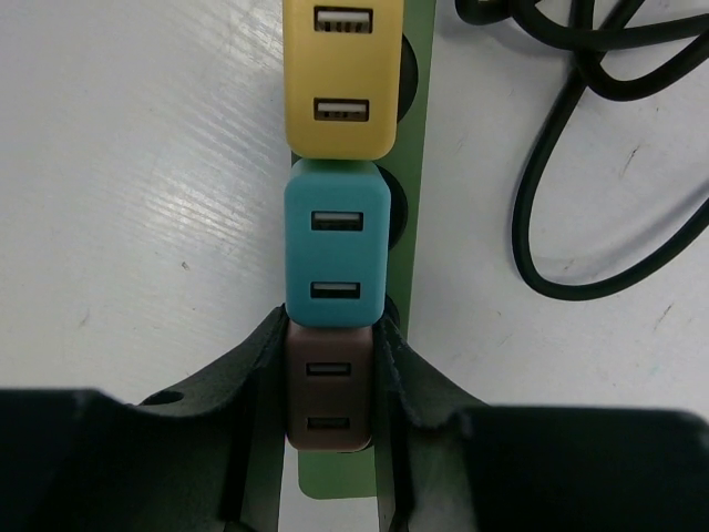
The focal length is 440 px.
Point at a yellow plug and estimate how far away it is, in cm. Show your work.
Pixel: (340, 43)
Edges: (285, 79), (398, 79)
Size in pixels = 398 - 285 = 113 px
True size ≈ 2.5 cm
Depth = focal length * true size / size in pixels = 440 * 2.5 / 113 = 9.7 cm
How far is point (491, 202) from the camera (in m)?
0.188
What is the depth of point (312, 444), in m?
0.129
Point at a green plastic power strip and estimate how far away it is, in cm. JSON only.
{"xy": [328, 476], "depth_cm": 19.8}
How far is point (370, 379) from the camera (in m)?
0.123
